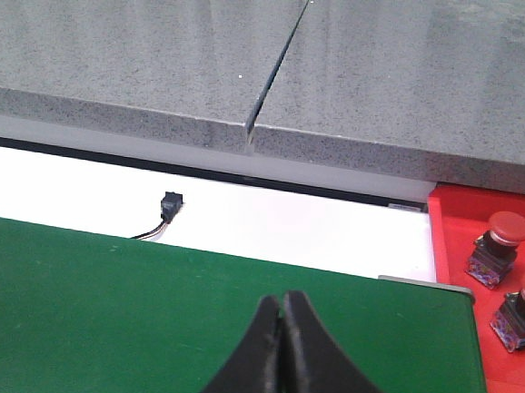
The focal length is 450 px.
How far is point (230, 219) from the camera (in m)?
0.517
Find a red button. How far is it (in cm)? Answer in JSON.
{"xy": [510, 226], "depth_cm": 41.6}
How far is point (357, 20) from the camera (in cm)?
74.3
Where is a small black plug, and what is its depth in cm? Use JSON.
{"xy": [171, 203], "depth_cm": 51.3}
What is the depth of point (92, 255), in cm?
37.5
